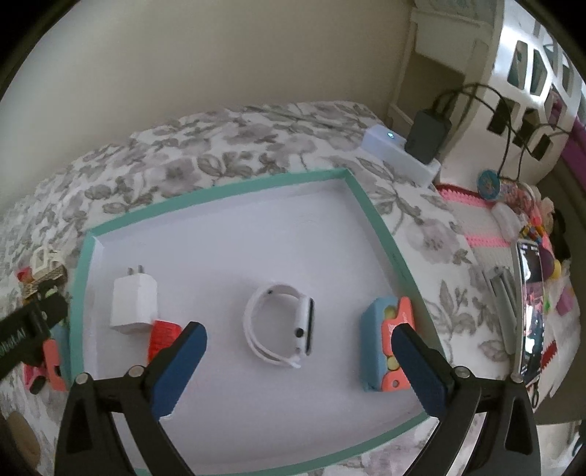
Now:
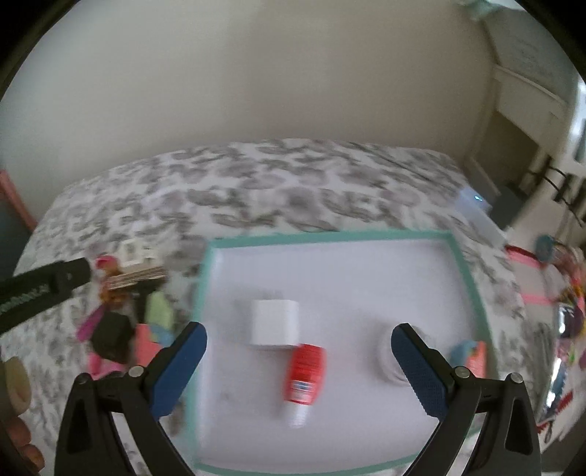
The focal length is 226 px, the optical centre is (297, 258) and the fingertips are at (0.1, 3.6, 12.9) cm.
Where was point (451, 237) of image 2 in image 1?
[348, 175]
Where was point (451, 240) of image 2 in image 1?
[349, 177]
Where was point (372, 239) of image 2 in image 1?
[244, 192]
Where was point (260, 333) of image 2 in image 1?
[115, 313]
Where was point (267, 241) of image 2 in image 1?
[134, 217]
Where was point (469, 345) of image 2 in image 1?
[384, 303]
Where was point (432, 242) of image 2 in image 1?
[325, 185]
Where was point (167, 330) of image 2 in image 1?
[58, 325]
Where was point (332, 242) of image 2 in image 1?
[199, 204]
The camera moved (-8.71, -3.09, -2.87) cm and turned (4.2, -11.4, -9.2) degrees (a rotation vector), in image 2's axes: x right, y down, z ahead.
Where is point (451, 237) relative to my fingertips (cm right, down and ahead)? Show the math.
Same point in image 1: (348, 175)
Lens distortion: too large to triangulate
Estimated depth ~ 23.5 cm
Right of the camera ~ 19.3 cm
Down from the camera ~ -2.6 cm
Offset = (right, down, depth) - fingertips = (19.3, -2.6, 23.5) - (0.1, 3.6, 12.9) = (19.2, -6.2, 10.6) cm
If I closed now, would that point be between the fingertips? no
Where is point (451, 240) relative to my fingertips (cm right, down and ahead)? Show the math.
Same point in image 1: (349, 177)
Lens distortion: too large to triangulate
Estimated depth ~ 23.4 cm
Right of the camera ~ 19.3 cm
Down from the camera ~ -2.2 cm
Offset = (right, down, depth) - fingertips = (19.3, -2.2, 23.4) - (0.1, 3.6, 12.9) = (19.2, -5.8, 10.5) cm
If I closed now, would that point be between the fingertips? no
